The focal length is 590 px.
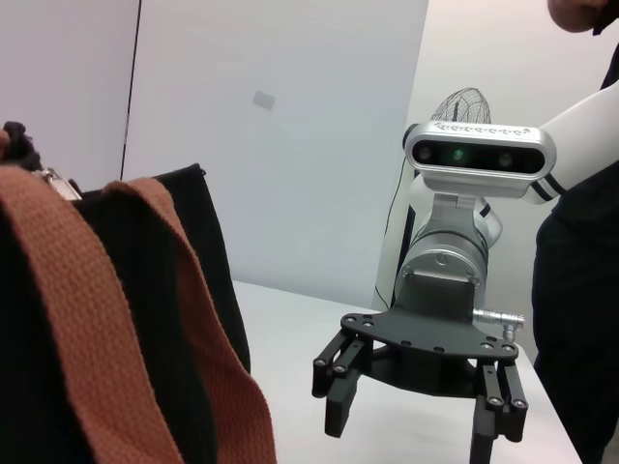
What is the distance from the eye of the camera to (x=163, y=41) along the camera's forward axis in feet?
2.650

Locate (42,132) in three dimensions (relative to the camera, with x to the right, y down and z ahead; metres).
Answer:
(-0.300, -0.117, 0.684)

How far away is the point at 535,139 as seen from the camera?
0.385m

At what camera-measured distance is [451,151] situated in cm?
40.6

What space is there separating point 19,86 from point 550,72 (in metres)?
2.065

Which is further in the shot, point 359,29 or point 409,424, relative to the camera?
point 359,29

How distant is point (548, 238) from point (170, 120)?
0.693m

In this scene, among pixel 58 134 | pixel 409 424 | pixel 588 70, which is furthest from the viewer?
pixel 588 70

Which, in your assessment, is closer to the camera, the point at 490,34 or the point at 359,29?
the point at 359,29

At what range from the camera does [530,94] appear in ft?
7.394

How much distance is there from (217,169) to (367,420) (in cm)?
46.1

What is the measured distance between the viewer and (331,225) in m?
0.834

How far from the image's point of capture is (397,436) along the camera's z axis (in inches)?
18.44

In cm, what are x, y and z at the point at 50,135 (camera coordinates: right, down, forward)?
(-29.6, -11.6, 69.8)

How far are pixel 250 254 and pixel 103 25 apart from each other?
1.174 feet

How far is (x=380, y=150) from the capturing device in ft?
2.638

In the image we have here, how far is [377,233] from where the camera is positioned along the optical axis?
829 millimetres

